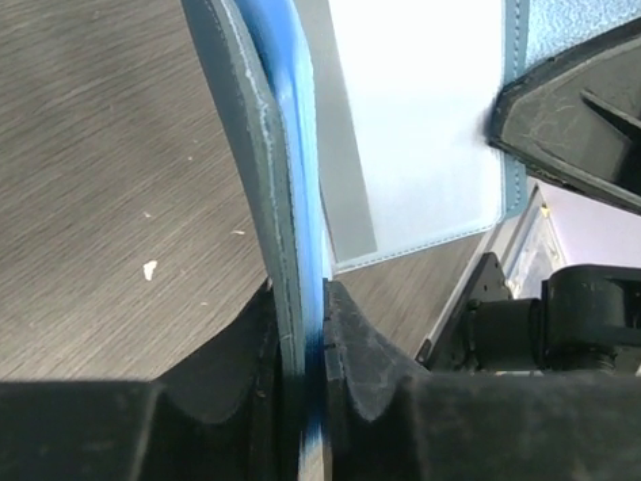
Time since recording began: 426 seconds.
Operator: What's the straight distance from the spot at (203, 105) over to the point located at (415, 65) in centimetres? Answer in JSON.
Robot: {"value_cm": 21.5}
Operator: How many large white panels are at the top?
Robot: There is one large white panel.
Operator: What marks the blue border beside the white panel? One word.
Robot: Stitching
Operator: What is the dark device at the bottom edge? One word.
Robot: Gripper
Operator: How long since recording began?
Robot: 426 seconds
Operator: The spot at (203, 105) and the point located at (415, 65): which one is nearer to the camera? Answer in JSON.
Robot: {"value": "point located at (415, 65)"}
